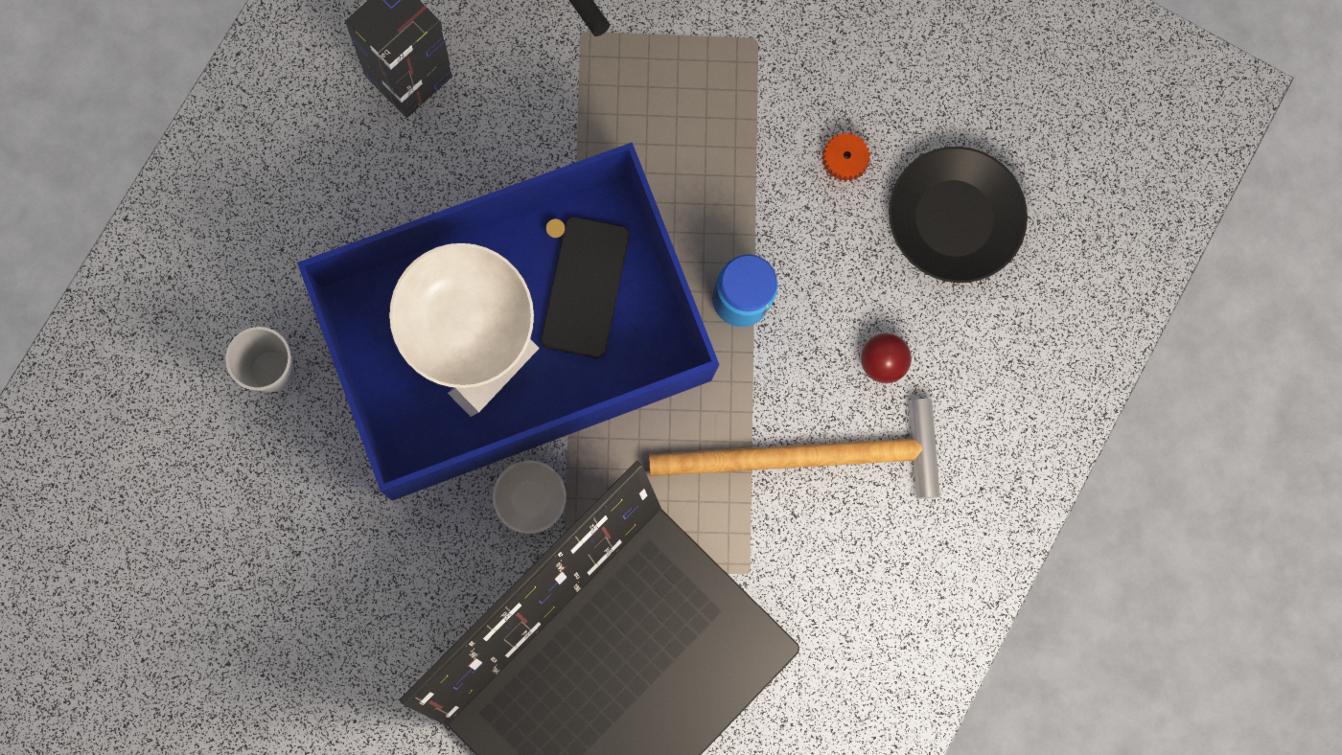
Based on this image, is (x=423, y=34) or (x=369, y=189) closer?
(x=423, y=34)

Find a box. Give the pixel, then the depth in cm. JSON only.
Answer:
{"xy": [401, 50], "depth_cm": 188.7}

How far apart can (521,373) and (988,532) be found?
554 mm

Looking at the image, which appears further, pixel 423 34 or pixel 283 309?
pixel 283 309

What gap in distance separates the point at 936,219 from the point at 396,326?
0.63m

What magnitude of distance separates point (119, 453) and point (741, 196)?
2.468ft

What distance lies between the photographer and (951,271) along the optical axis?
2060 millimetres

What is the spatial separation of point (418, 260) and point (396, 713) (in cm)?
49.6

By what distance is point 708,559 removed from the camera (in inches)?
78.75

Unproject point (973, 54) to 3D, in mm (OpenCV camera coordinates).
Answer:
(354, -378, 2117)

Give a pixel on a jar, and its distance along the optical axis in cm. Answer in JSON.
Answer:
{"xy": [745, 290], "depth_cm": 195.9}

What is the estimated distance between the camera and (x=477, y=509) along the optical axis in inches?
79.09

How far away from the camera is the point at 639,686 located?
197.5cm

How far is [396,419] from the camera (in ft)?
6.61

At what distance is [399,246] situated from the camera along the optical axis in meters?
1.99

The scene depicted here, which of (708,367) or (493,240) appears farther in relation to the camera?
(493,240)

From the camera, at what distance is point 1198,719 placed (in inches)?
113.92

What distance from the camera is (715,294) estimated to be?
2006 millimetres

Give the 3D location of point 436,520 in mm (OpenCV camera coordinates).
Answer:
(-259, 159, 2005)
